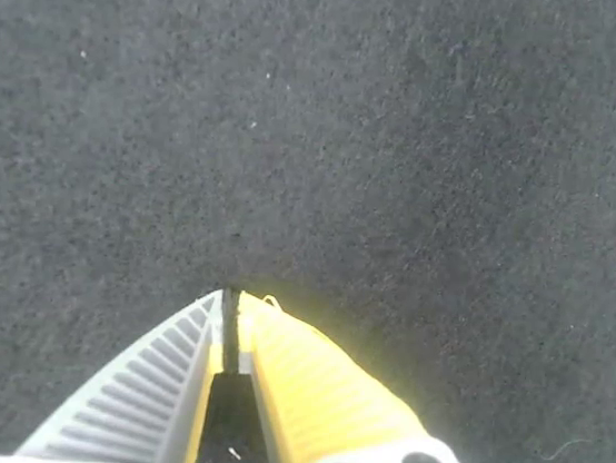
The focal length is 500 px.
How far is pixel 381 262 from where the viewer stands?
0.504ft

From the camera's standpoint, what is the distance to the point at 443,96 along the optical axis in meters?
0.16

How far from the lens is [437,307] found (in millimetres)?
160

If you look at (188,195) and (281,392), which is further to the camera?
(188,195)

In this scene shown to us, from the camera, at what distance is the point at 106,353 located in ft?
0.41

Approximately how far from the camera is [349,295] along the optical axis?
15.1 cm

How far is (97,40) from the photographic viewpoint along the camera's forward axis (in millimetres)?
119

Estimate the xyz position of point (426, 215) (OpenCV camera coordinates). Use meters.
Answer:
(0.036, -0.005, 0.157)

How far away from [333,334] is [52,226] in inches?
3.23

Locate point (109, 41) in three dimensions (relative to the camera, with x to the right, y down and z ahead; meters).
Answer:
(-0.048, -0.046, 0.120)

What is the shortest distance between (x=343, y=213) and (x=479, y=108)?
0.06m

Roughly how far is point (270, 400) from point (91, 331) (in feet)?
0.18

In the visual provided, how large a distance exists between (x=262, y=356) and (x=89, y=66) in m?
0.08

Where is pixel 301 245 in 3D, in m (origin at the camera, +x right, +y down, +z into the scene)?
(-0.002, 0.004, 0.147)

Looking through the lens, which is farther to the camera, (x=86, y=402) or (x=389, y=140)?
(x=389, y=140)

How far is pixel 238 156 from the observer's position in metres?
0.14

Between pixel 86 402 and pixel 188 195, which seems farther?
pixel 188 195

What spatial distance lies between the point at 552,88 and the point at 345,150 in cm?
7.3

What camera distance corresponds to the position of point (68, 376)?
0.394 ft

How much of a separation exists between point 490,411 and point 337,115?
0.11 m

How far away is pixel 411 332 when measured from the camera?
158 mm
